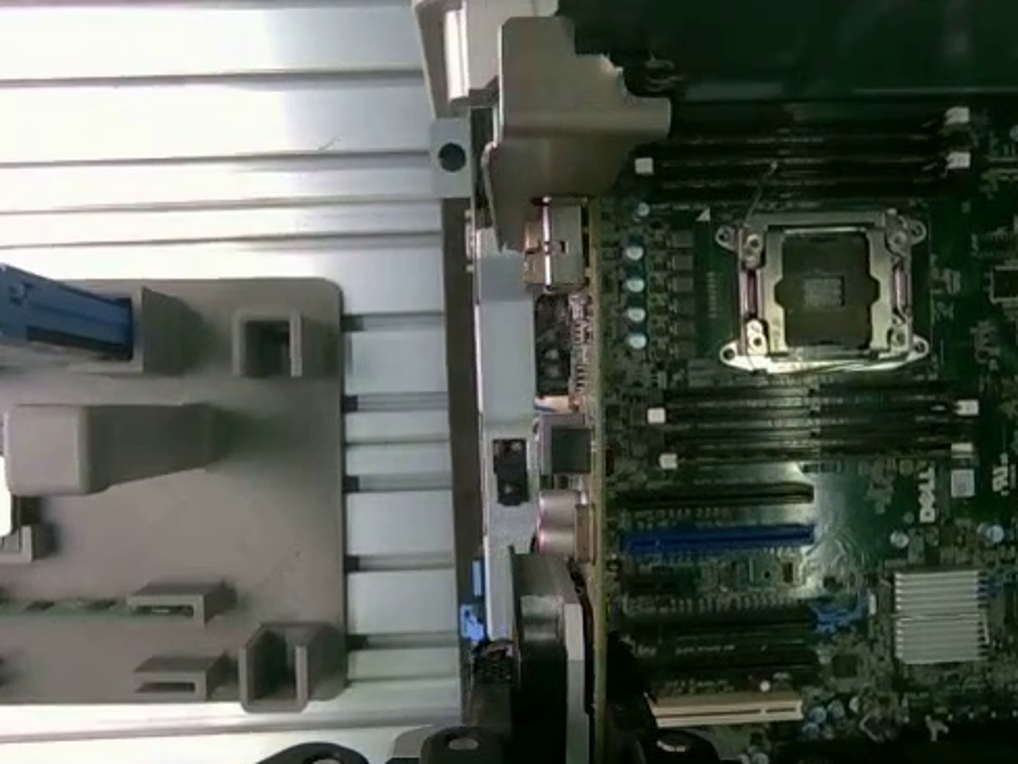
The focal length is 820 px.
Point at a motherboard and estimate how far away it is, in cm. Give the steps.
Location: (854, 342)
Opposite edges: (847, 732), (855, 120)
Apparent size = sqrt((855 - 847)**2 + (732 - 120)**2) = 612 px
Actual size ~ 29.5 cm
Distance = focal length * actual size / apparent size = 820 * 29.5 / 612 = 39.5 cm
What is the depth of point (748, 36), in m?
0.315
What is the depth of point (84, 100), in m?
0.398
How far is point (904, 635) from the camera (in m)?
0.394
